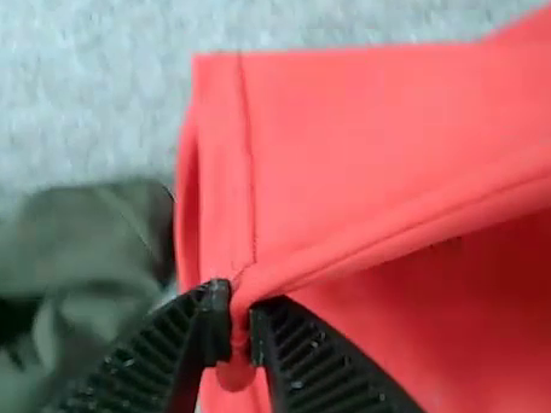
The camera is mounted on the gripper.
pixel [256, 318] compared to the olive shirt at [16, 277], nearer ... Pixel [256, 318]
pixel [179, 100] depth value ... 21 centimeters
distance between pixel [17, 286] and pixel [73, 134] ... 7 centimeters
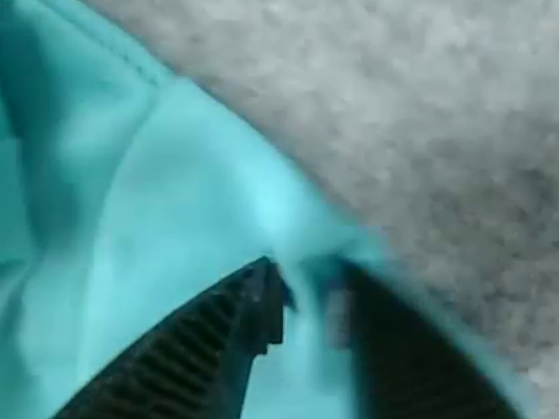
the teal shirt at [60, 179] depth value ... 12 centimeters
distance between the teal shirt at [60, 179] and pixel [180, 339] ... 4 centimeters
